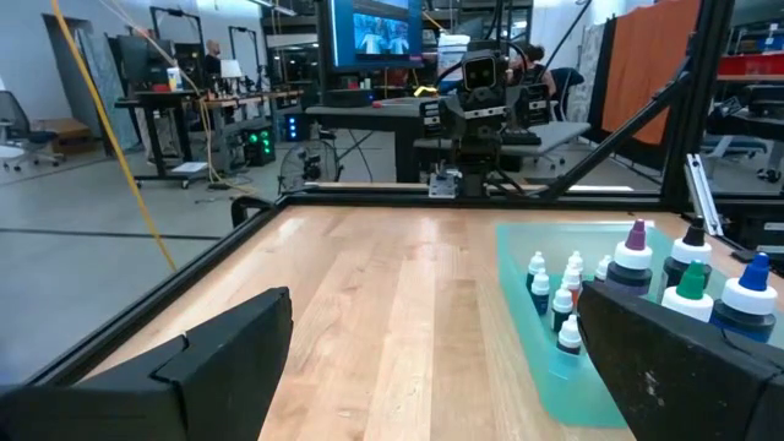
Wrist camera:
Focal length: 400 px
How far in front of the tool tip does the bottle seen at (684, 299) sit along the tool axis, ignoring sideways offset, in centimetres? ~13.4cm
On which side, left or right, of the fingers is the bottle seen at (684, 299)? right
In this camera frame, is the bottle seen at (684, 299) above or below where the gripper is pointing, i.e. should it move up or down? down
